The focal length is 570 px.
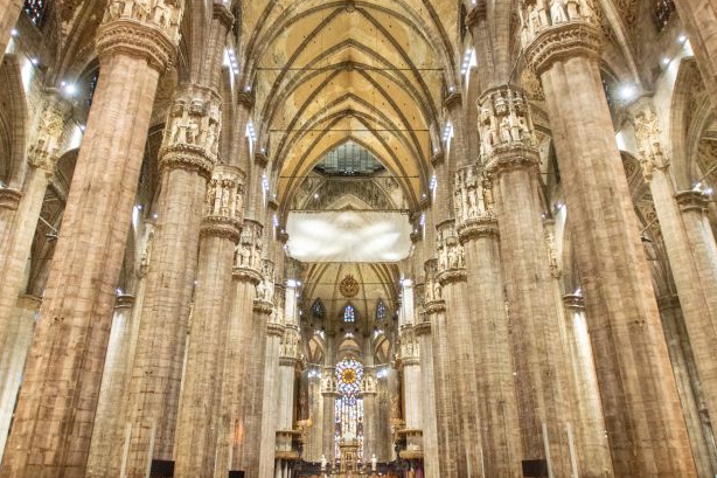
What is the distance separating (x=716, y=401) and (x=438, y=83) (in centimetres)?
1842

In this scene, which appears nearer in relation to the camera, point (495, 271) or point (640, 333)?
point (640, 333)

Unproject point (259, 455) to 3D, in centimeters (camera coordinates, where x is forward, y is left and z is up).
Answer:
(2792, 469, -1016)

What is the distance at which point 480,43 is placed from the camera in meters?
19.5

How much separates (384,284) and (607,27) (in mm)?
36791

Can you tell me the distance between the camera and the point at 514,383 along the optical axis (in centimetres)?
1805

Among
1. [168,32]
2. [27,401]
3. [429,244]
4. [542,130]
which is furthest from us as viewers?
[429,244]

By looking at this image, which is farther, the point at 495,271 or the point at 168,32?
the point at 495,271

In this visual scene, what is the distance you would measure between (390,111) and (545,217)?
12.2m

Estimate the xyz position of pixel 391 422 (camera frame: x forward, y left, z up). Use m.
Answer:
(48.33, -2.69, -14.89)

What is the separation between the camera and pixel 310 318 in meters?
53.8

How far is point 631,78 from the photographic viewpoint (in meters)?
19.0

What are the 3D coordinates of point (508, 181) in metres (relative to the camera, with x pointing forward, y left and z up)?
(16.67, -4.35, 1.69)

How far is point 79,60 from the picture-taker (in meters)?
18.6

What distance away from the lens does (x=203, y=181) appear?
53.7ft

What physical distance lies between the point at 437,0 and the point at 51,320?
21.2m

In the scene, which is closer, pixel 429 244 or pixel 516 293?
pixel 516 293

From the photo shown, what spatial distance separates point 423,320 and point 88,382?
24657 millimetres

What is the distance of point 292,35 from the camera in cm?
2838

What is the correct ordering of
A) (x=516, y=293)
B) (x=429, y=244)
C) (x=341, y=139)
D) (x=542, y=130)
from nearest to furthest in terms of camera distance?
(x=516, y=293) → (x=542, y=130) → (x=429, y=244) → (x=341, y=139)

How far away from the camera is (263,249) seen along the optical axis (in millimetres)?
28958

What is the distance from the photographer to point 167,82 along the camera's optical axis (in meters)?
23.1

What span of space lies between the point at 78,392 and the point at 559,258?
72.6 feet
